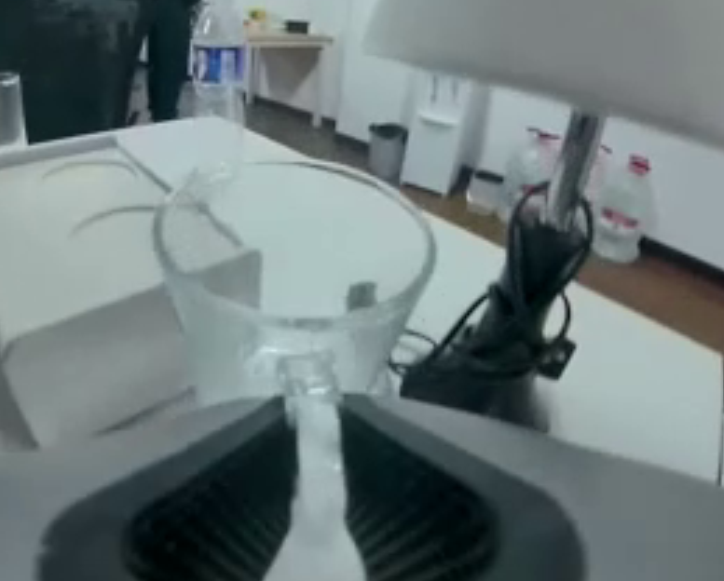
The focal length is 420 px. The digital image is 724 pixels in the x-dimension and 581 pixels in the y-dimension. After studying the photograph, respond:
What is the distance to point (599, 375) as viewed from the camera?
315 millimetres

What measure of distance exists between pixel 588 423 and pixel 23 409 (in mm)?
330

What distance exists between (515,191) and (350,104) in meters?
1.283

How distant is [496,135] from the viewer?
2.387m

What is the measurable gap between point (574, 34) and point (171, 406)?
25.7 cm

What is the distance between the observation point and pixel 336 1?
2.586 m

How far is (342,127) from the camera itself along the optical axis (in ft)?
9.226

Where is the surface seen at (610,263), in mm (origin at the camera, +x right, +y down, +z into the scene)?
(1267, -93, 2019)

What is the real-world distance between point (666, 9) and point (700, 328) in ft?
7.015

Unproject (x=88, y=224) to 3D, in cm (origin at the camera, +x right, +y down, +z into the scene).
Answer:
(-17.1, -3.5, 23.0)

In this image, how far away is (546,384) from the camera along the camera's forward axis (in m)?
0.303

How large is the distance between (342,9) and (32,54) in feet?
8.179

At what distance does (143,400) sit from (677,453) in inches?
13.42

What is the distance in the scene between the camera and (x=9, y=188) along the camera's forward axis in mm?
246

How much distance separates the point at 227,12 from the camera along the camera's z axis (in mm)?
385

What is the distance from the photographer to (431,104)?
7.079 feet

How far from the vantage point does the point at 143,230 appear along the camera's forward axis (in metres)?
0.235

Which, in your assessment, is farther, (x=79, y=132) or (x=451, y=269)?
(x=79, y=132)

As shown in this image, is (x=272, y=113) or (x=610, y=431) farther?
(x=272, y=113)

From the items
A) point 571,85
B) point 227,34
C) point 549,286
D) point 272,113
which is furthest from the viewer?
point 272,113

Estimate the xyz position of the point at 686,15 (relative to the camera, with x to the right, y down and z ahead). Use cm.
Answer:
(7.8, -5.9, 7.2)

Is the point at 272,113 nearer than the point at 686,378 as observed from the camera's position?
No

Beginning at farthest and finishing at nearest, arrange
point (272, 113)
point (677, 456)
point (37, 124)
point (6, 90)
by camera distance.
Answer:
point (272, 113) → point (37, 124) → point (6, 90) → point (677, 456)
